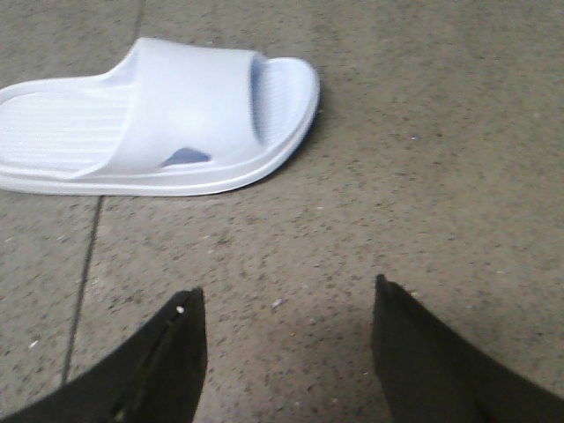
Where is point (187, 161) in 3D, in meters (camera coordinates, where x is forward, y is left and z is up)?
(0.280, 0.059, 0.026)

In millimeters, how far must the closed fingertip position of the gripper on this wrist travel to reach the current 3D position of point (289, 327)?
142

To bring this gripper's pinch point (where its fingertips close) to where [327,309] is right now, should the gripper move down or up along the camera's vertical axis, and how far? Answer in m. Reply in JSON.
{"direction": "down", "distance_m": 0.032}

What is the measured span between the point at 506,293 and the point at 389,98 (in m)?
0.16

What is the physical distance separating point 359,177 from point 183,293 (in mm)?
211

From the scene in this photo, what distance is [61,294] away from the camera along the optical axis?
26.8 cm

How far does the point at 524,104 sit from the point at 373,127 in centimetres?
11.4

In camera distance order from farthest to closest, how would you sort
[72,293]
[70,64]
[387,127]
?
[70,64], [387,127], [72,293]

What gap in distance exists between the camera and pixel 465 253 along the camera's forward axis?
0.27 m

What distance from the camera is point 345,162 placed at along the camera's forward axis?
1.007 feet

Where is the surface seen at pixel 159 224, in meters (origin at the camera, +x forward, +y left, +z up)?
(0.289, 0.079, -0.015)

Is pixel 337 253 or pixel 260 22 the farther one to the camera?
pixel 260 22

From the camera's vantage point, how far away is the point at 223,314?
25.8 centimetres

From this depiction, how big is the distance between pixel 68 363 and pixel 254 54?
0.23 m

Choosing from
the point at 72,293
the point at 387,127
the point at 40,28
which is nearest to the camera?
the point at 72,293

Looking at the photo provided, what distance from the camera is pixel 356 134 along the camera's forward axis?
12.55 inches

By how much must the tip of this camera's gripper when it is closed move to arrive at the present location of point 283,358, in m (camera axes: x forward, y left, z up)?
(0.127, 0.001, -0.056)

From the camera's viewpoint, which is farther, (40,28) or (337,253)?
(40,28)

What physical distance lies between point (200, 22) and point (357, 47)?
0.14 metres

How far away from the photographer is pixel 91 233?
28.8cm

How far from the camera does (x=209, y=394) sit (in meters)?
0.24

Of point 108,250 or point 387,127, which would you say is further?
point 387,127

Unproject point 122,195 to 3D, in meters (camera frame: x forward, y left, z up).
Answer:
(0.300, 0.108, 0.004)

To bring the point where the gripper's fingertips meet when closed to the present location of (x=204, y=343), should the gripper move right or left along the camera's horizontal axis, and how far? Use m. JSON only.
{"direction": "left", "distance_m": 0.022}

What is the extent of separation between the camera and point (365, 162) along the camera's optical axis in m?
0.31

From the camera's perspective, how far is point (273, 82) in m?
0.32

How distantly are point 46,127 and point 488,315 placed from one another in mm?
308
